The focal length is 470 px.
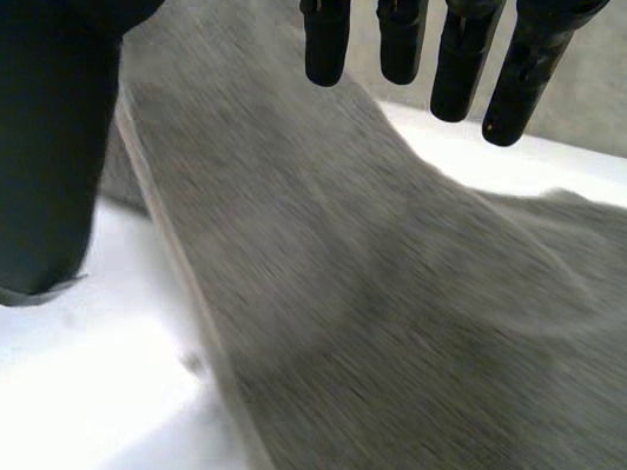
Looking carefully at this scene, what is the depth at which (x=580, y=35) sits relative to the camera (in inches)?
24.43

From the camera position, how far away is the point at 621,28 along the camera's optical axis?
0.59 m

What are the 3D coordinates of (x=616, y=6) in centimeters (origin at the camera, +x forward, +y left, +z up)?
(59.0, -38.1, 28.7)

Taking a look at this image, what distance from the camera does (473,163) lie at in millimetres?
498

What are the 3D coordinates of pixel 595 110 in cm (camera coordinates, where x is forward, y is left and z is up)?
(63.3, -38.3, 16.9)

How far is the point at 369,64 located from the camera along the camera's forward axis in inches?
32.60

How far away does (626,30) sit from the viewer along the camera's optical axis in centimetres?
59.1

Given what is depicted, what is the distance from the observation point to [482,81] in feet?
2.34

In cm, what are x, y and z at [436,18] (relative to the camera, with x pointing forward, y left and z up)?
(73.1, -19.2, 33.7)

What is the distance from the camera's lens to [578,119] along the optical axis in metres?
0.65

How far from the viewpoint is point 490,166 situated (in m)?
0.49

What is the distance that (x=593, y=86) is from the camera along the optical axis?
0.63 meters
